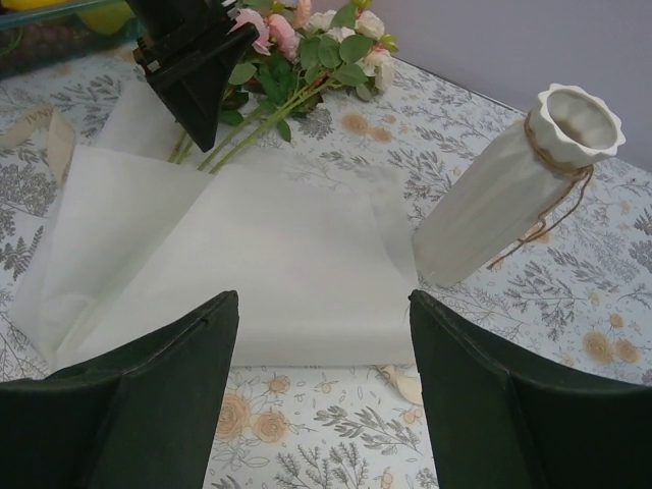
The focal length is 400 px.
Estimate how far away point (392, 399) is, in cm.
40.6
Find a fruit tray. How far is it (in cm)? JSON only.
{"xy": [42, 33], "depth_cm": 47.2}
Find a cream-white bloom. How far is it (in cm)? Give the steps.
Location: (370, 25)
Edges: (357, 18), (385, 32)
Span in the image = √((385 - 357)² + (32 - 18)²) = 31 px
Physical span ≈ 4.6 cm
Distance from the camera = focal length · physical span / span in the image = 400 · 4.6 / 31 = 59.4 cm
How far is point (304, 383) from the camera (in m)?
0.396
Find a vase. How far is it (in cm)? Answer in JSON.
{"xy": [510, 187], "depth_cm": 32.2}
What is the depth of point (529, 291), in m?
0.503
